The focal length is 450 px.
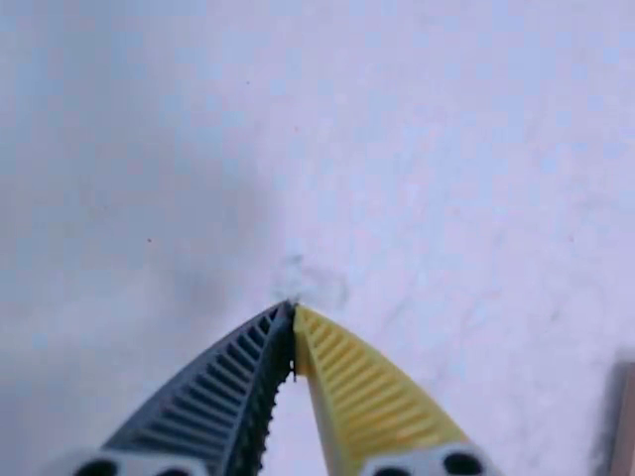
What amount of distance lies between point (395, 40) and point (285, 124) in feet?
0.160

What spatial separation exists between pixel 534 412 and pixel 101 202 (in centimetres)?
16.6

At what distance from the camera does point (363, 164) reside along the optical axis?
0.512 feet

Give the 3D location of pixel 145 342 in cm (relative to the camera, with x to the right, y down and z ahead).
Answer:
(-5.8, 3.5, 15.2)

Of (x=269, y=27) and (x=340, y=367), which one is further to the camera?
(x=269, y=27)

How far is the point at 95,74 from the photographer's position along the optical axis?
0.501 ft

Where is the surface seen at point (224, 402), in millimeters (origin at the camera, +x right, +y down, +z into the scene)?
(-19, 34, 93)

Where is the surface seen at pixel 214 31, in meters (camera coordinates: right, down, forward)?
(-0.035, -0.071, 0.155)

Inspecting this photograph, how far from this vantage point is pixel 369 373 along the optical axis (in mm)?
104

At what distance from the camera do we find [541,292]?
0.158 m

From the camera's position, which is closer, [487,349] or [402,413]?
[402,413]

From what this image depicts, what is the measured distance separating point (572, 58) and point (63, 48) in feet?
0.582

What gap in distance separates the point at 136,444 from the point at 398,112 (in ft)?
0.416

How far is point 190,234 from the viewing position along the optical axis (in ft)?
0.503

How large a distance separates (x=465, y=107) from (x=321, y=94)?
2.00 inches

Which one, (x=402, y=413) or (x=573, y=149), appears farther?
(x=573, y=149)

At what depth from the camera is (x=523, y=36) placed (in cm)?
15.9

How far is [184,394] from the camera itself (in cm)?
9.4

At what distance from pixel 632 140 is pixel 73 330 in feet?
0.675

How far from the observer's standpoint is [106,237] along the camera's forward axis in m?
0.152

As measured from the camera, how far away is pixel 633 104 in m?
0.161
